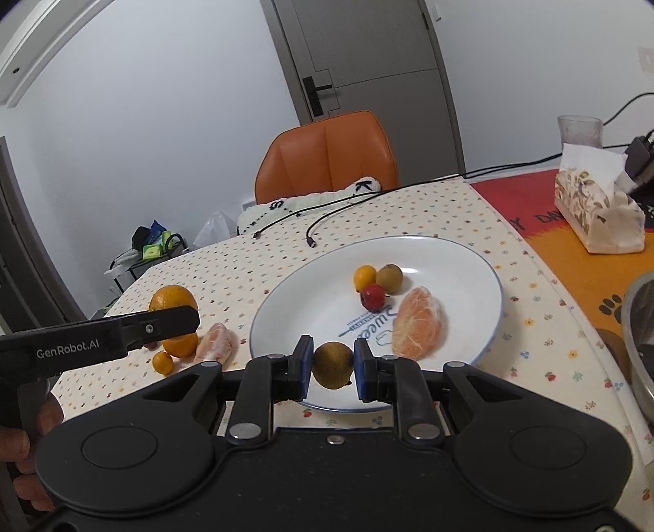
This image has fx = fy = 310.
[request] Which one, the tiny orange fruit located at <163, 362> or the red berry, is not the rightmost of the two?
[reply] the tiny orange fruit
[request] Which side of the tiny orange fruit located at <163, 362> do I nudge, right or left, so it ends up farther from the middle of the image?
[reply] right
